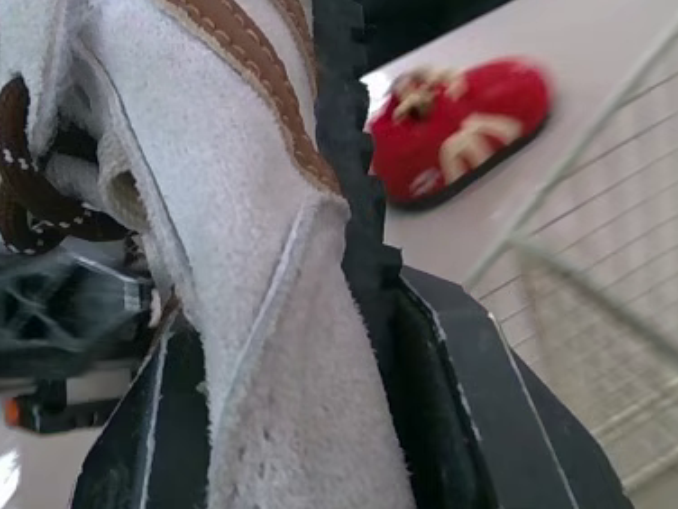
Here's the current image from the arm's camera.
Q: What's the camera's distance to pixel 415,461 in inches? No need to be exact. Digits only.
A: 3
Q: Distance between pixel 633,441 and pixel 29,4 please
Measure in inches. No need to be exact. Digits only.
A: 11
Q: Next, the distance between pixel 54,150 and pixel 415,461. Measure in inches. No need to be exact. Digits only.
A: 2
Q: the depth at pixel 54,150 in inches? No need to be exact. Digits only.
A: 3
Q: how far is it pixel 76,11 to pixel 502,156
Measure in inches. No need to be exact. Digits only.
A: 17
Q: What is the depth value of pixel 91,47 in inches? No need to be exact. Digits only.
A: 3
